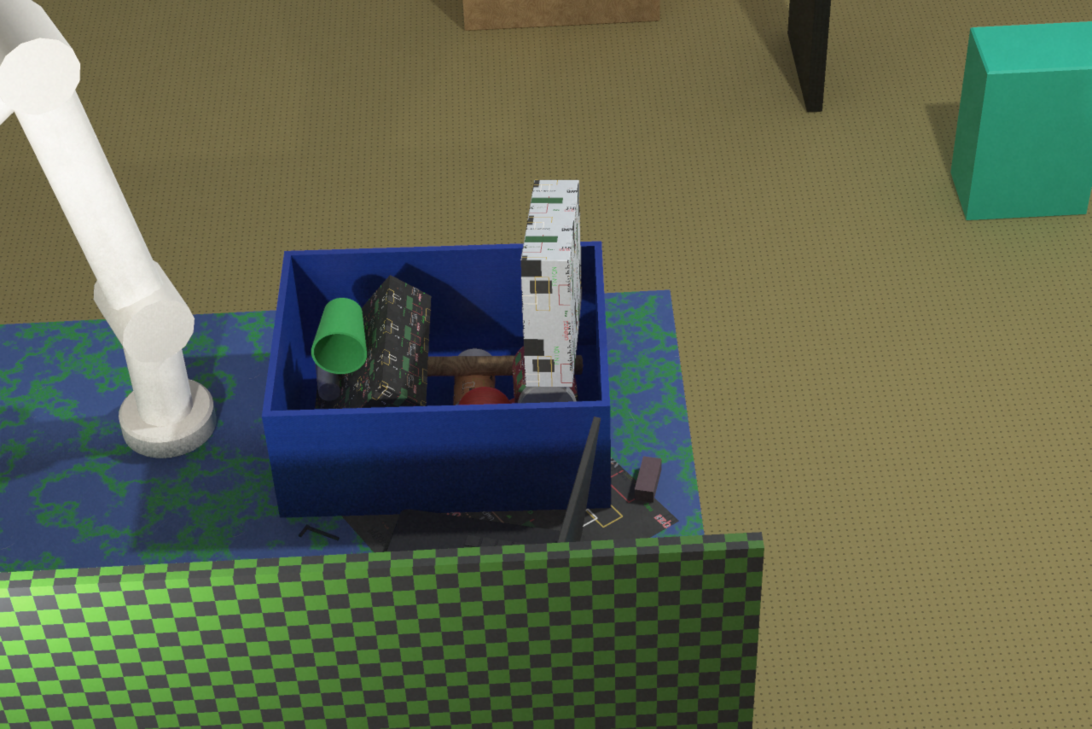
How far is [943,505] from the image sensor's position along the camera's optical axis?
127.27 inches

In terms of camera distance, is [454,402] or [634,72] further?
[634,72]

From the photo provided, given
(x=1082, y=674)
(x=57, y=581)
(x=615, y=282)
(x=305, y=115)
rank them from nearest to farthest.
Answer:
1. (x=57, y=581)
2. (x=1082, y=674)
3. (x=615, y=282)
4. (x=305, y=115)

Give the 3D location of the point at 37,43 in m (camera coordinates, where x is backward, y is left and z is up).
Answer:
(-2.013, 0.522, 0.329)

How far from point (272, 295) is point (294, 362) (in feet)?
4.049

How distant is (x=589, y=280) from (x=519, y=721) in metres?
0.703

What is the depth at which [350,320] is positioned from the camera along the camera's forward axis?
235.6 centimetres

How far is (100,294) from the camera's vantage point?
2.342m

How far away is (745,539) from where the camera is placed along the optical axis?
1.825m

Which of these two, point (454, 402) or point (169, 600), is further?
point (454, 402)

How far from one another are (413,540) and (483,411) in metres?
0.188

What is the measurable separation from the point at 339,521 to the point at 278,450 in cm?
13.0

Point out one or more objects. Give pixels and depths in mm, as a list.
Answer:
- box (551, 283): 2211 mm
- hex key (317, 532): 2340 mm

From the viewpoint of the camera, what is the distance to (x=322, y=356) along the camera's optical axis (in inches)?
93.40

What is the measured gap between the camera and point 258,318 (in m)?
2.635

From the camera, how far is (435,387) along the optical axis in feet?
8.269

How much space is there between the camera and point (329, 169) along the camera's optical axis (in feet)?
13.011

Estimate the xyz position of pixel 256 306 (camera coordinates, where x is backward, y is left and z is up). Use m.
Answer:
(-3.659, 0.541, 0.109)
